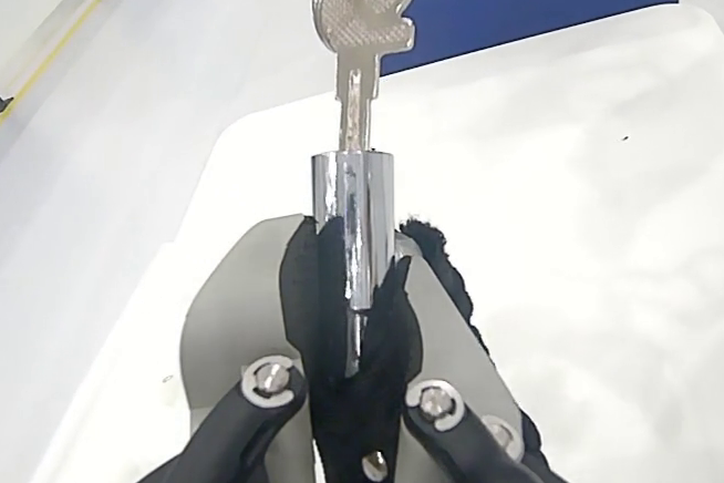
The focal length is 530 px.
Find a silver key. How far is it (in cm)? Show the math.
Pixel: (360, 4)
Edge pixels: (322, 41), (413, 39)
Size in the image = √((413 − 322)² + (41 − 39)²) = 91 px
True size ≈ 2.1 cm
Distance = focal length × true size ÷ size in the image = 530 × 2.1 ÷ 91 = 12.2 cm
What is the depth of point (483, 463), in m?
0.077
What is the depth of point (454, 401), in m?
0.087
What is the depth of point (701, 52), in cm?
49.3
